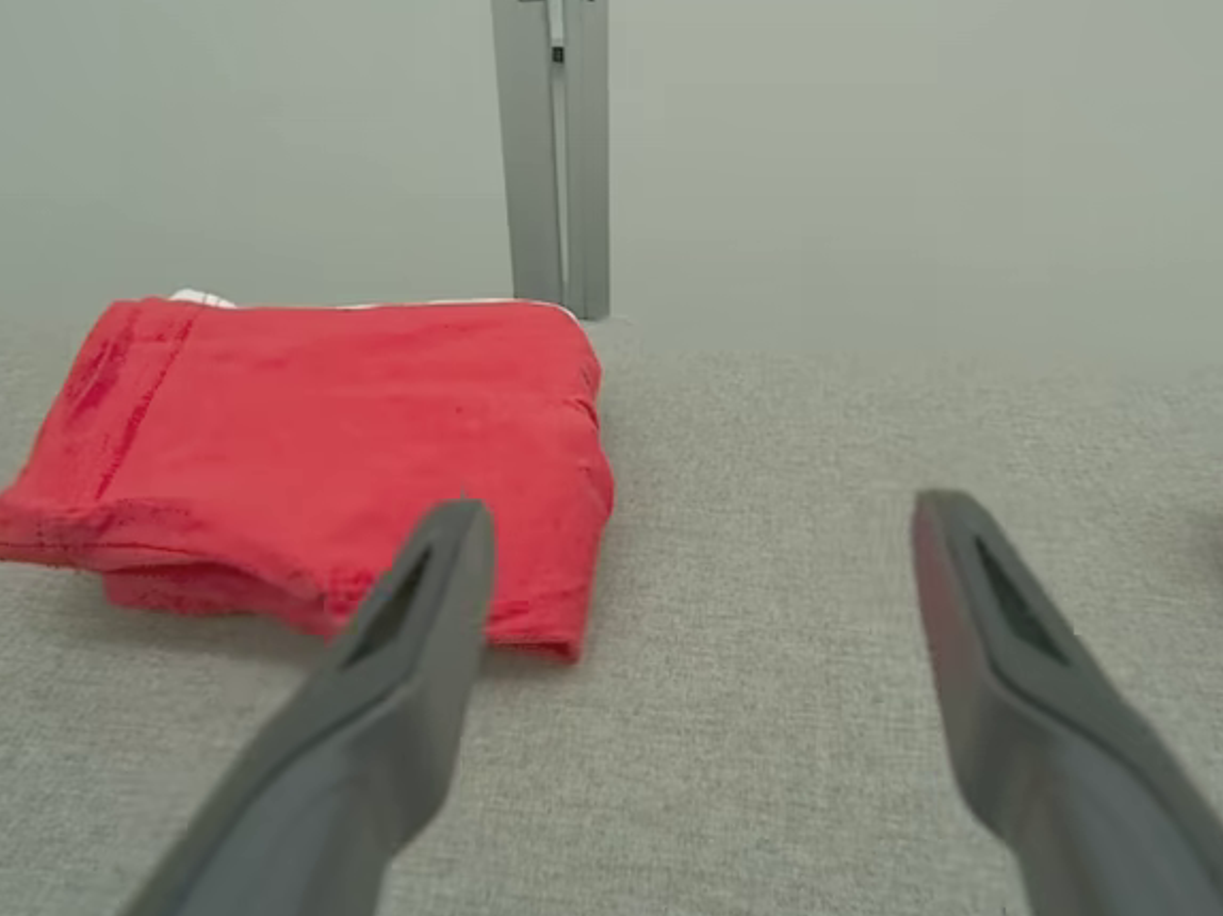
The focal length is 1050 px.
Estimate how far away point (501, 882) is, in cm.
22.6
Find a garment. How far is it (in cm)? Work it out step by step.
Location: (263, 433)
Endpoints: (42, 427), (612, 487)
Apparent size = √((612 − 42)² + (487 − 427)²) = 573 px
Actual size ≈ 15.7 cm
Distance from the camera = focal length × actual size ÷ apparent size = 1050 × 15.7 ÷ 573 = 28.8 cm
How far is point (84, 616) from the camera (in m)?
0.290
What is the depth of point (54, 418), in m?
0.290
